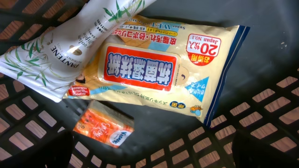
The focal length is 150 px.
Which is nearer to the camera, would you say: the white Pantene sachet at 70,42 or the small orange tissue pack at 103,127?
[a] the small orange tissue pack
[b] the white Pantene sachet
-> b
Estimate depth: pixel 229,30.
[a] 502 millimetres
[b] 169 millimetres
[c] 291 millimetres
-> b
Is pixel 16,125 nearer the camera than pixel 57,115, or is it the reverse?
[a] pixel 57,115
[b] pixel 16,125
-> b
I'd like the distance from the camera to pixel 116,12.
[a] 64 millimetres
[b] 130 millimetres
-> b
which one closer to camera, pixel 214,64 or pixel 151,154?
[a] pixel 214,64
[b] pixel 151,154
-> a
Let me know the depth of pixel 46,92.
[a] 601 millimetres
[b] 327 millimetres
[c] 178 millimetres
[d] 97 millimetres
-> c
Judging from the image, how far is pixel 229,30 from the white Pantene sachet at 70,42?
[a] 105 millimetres
[b] 166 millimetres
-> b
